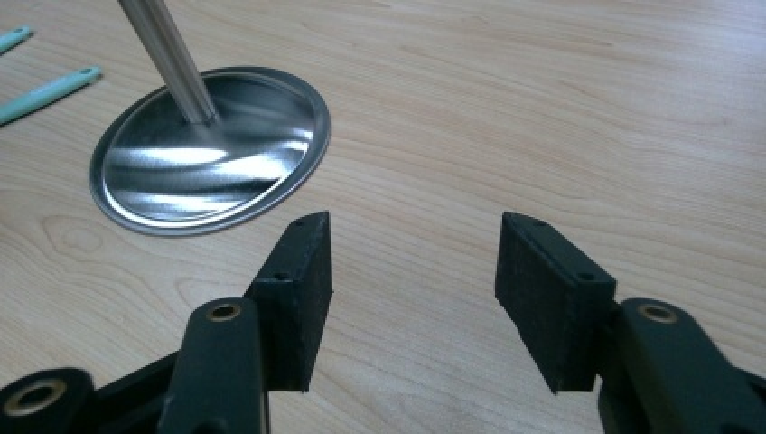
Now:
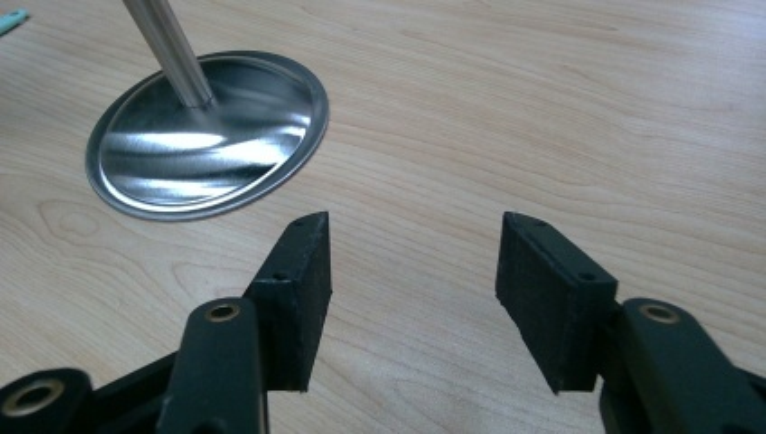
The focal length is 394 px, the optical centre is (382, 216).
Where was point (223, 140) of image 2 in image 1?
[226, 154]
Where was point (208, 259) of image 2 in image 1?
[212, 274]
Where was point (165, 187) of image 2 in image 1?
[168, 202]
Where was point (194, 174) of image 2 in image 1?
[197, 189]
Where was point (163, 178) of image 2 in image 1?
[167, 193]
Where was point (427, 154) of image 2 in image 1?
[428, 169]
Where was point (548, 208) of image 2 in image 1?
[548, 222]
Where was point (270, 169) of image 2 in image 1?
[273, 183]
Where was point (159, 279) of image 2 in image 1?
[163, 295]
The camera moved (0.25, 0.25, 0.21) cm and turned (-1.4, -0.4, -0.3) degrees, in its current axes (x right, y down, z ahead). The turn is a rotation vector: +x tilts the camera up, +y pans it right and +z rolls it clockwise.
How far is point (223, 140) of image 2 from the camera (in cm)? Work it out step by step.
In image 1: (226, 154)
Lens distortion: small
With the camera's turn undone = (226, 154) rotated by (1.4, 0.4, 0.3) degrees = (229, 143)
Shift in x = 229 - 223 = 6 px, too small to triangulate
Depth by eye ≈ 22.2 cm
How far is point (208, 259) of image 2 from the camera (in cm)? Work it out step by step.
In image 1: (212, 274)
Lens distortion: small
With the camera's turn undone = (212, 274) rotated by (1.4, 0.4, 0.3) degrees = (216, 263)
Shift in x = 216 - 208 = 8 px, too small to triangulate
Depth by eye ≈ 18.8 cm
